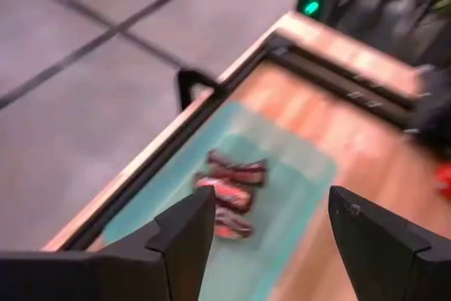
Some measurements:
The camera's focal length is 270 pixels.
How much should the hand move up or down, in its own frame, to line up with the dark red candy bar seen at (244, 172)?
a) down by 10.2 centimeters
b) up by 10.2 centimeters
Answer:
a) down by 10.2 centimeters
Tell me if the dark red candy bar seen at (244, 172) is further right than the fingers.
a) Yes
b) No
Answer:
b) No
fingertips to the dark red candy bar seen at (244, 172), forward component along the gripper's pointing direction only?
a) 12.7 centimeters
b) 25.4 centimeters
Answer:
b) 25.4 centimeters
